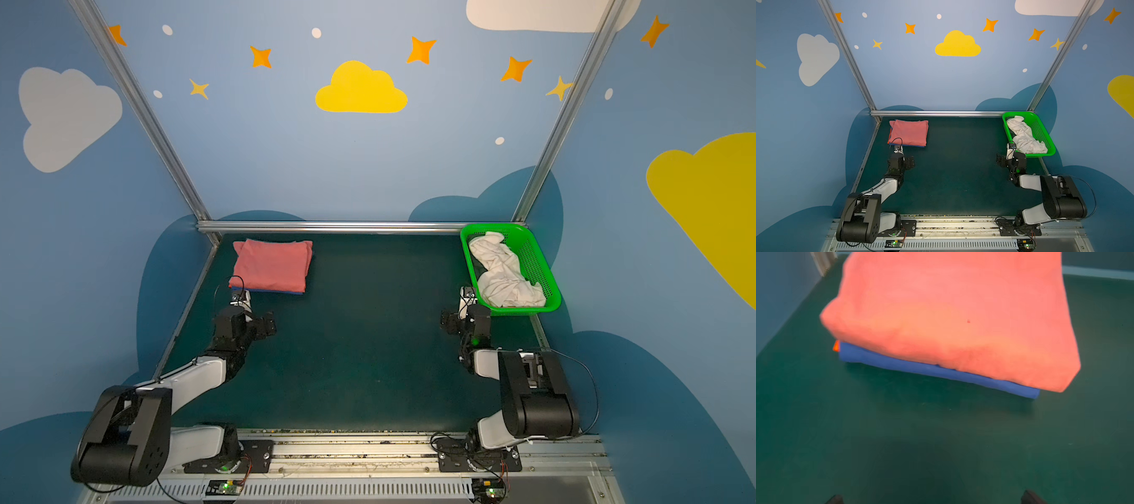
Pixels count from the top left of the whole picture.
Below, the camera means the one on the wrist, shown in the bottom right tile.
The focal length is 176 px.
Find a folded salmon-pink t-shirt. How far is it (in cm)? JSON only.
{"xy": [949, 308], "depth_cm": 16.1}
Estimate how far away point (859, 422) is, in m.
0.188
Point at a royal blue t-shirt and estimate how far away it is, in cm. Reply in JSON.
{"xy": [928, 369], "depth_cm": 19.6}
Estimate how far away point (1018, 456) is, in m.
0.174
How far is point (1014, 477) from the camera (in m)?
0.165
